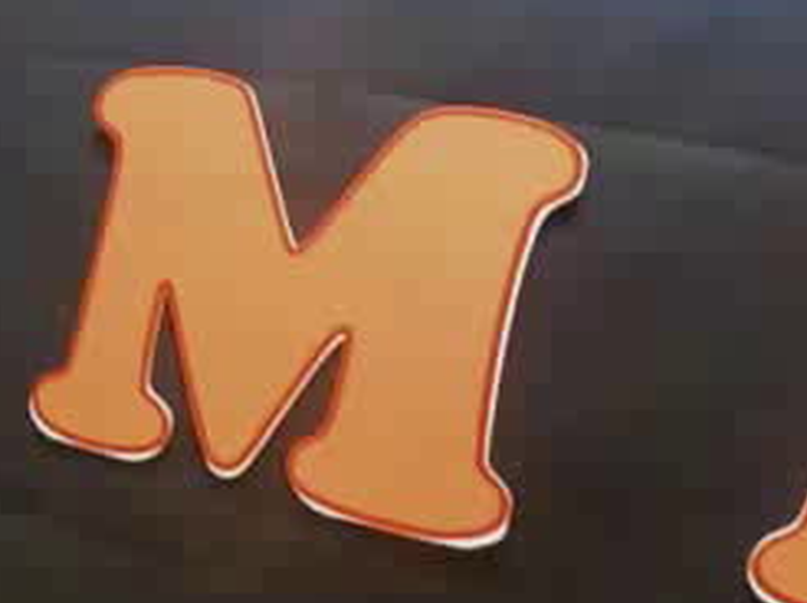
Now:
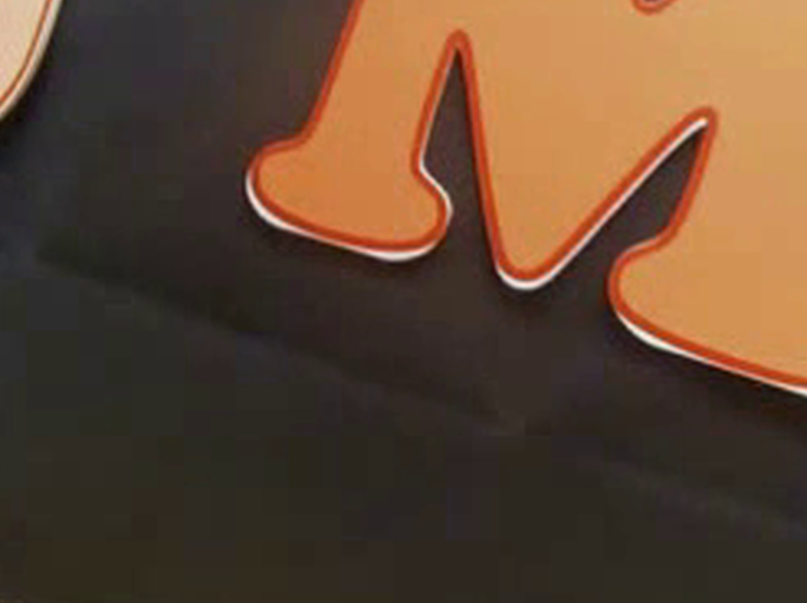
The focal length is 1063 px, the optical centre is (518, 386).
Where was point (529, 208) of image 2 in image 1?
[224, 415]
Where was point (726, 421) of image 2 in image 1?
[396, 567]
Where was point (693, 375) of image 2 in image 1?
[360, 533]
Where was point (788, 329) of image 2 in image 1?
[424, 493]
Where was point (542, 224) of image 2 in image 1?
[235, 427]
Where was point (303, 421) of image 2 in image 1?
[87, 587]
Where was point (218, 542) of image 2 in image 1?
out of view
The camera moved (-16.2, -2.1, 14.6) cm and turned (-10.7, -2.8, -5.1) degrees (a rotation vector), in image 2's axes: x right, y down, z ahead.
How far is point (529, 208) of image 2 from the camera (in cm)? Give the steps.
Match in image 1: (224, 415)
Lens distortion: too large to triangulate
Depth ≈ 53.7 cm
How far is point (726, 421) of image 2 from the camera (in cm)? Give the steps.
Match in image 1: (396, 567)
Lens distortion: too large to triangulate
Depth ≈ 53.6 cm
